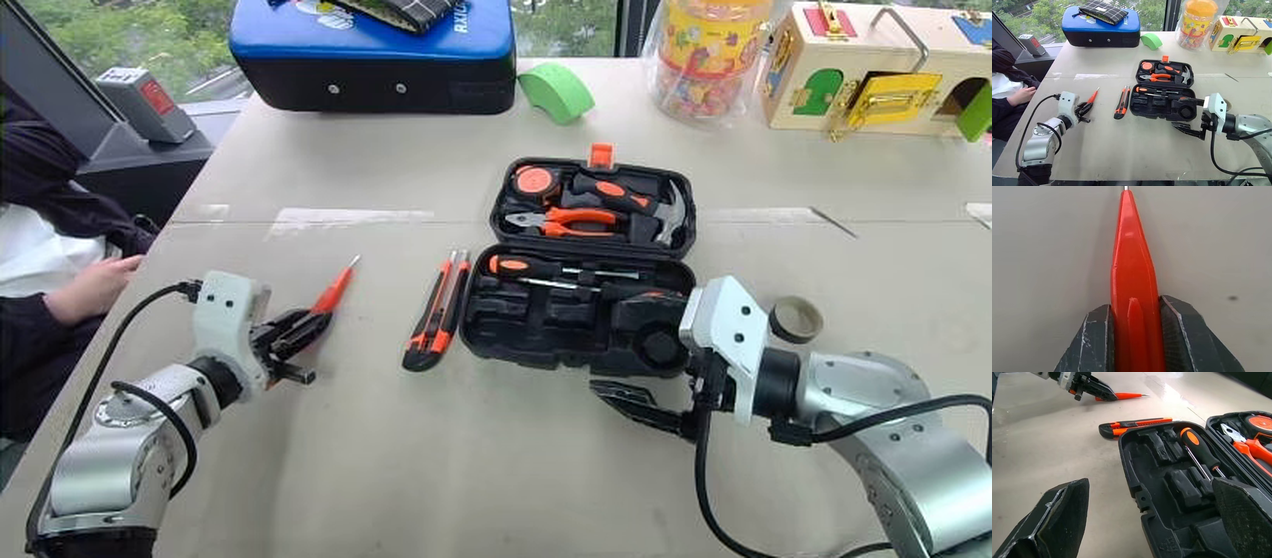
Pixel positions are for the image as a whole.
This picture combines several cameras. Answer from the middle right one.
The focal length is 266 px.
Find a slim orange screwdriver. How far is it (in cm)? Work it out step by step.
Pixel: (1129, 257)
Edge pixels: (1112, 312), (1158, 307)
Size in pixels = √((1158 − 1112)² + (312 − 307)²) = 46 px
Actual size ≈ 1.6 cm
Distance from the camera = focal length × actual size / size in pixels = 266 × 1.6 / 46 = 9.3 cm
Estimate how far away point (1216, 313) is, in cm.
10.3
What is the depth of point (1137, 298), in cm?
9.1
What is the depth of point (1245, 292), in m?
0.104
